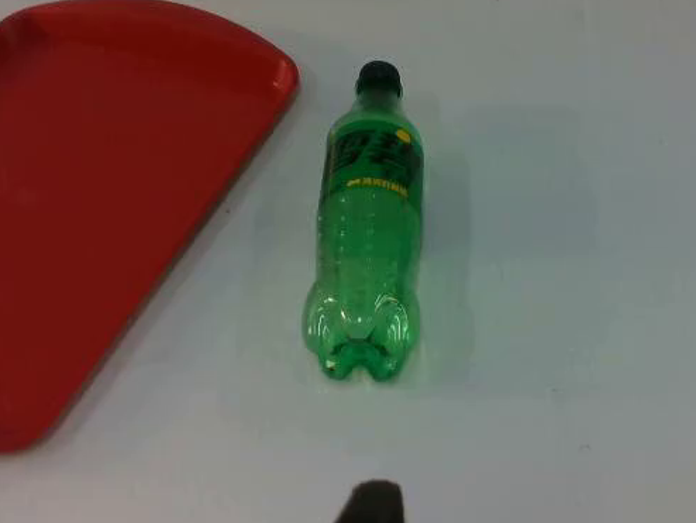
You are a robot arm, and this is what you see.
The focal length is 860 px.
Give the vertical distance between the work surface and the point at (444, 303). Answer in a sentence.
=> Measured up from the work surface, the point at (444, 303) is at 0.0 centimeters.
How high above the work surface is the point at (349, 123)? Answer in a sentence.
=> The point at (349, 123) is 5.6 centimeters above the work surface.
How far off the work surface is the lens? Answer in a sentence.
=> The camera is 38.7 centimeters above the work surface.
